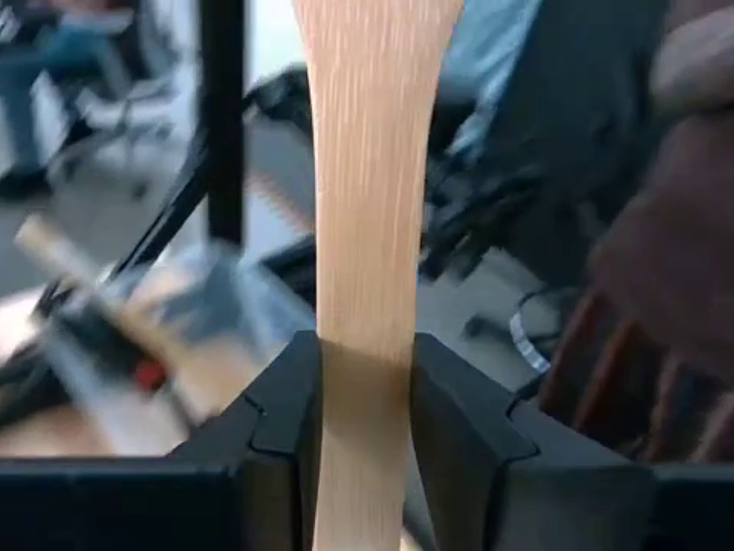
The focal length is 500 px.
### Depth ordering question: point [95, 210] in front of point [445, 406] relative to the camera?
No.

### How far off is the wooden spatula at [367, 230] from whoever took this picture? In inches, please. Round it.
4 inches.

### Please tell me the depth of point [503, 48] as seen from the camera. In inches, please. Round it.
80 inches.

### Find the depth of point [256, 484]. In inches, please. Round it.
2 inches.

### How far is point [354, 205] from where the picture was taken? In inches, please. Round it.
4 inches.

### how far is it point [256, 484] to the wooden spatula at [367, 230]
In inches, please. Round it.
2 inches.

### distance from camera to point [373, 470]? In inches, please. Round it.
4 inches.

